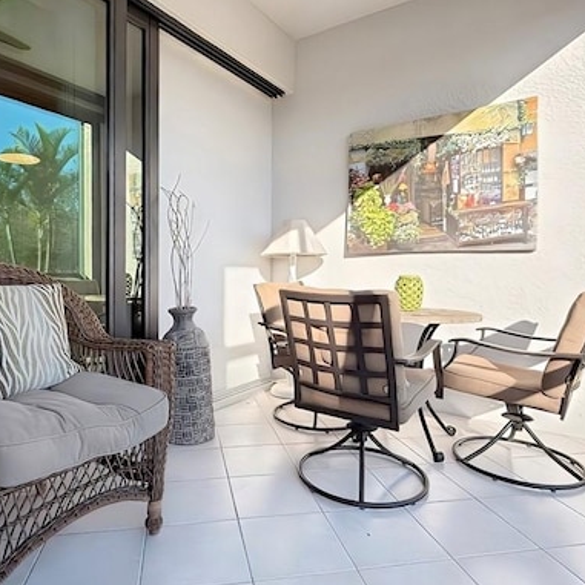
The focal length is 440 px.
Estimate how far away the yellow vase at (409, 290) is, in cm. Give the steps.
Edge pixels: (409, 274), (409, 311)
Real size ≈ 23.2 cm
Size in pixels = 311 - 274 = 37 px
Distance from the camera = focal length · real size / size in pixels = 440 · 23.2 / 37 = 275.9 cm
